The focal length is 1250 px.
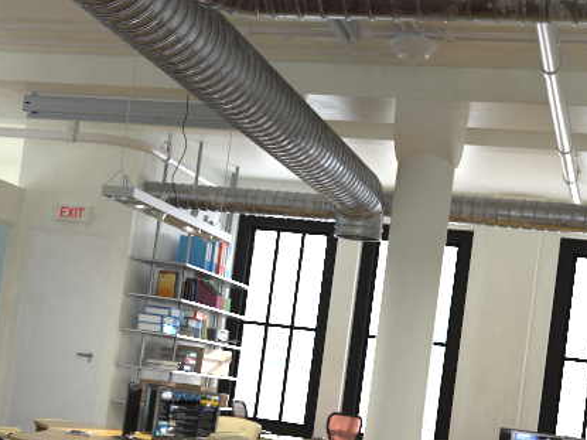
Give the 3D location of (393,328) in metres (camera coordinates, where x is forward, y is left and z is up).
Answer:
(11.57, -0.90, -1.00)

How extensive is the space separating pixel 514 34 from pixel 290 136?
1.94m

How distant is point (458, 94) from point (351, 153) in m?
1.18

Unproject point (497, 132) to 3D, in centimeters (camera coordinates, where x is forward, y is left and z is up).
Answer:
(1402, -215, 92)

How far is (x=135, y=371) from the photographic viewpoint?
1602cm

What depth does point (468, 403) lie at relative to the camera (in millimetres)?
17855

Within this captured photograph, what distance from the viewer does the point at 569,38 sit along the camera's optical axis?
33.4ft

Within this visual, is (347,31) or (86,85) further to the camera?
(86,85)

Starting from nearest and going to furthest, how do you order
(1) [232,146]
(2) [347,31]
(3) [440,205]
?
(2) [347,31]
(3) [440,205]
(1) [232,146]

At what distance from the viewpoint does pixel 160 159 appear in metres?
15.6

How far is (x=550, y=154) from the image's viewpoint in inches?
558

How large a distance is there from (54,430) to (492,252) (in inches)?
321

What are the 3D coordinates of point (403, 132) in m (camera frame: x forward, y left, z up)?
(11.66, -0.97, 0.78)

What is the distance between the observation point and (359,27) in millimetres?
10307

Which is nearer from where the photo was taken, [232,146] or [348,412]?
[232,146]

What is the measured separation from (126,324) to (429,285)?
5215mm

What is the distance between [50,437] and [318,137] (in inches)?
135

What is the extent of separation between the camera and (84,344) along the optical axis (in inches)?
608

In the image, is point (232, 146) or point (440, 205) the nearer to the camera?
point (440, 205)

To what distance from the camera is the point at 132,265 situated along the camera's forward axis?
51.3 ft

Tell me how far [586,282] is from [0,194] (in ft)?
44.5

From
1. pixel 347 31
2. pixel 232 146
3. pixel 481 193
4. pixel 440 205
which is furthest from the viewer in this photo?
pixel 481 193

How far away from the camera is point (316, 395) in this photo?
18.6 metres
